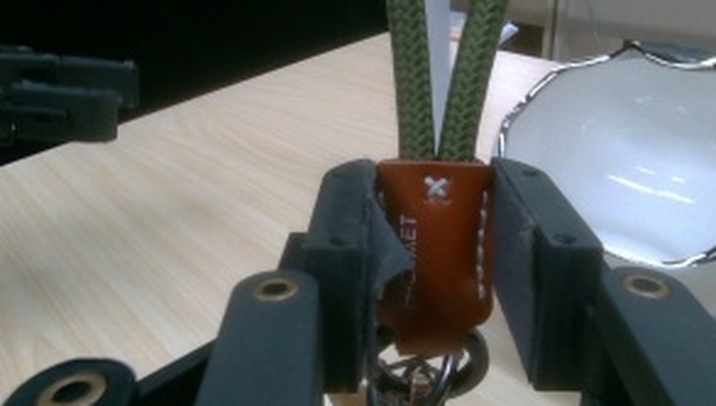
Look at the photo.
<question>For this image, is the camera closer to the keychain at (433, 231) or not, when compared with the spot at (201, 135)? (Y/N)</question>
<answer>Y.</answer>
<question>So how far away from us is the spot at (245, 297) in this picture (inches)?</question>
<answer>2.5in.</answer>
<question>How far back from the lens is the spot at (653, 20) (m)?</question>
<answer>1.467m.</answer>
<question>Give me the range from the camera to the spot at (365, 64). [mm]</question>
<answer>597mm.</answer>
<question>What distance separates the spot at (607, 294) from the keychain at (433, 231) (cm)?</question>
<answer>3.0cm.</answer>
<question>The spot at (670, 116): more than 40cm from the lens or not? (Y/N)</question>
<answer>N.</answer>
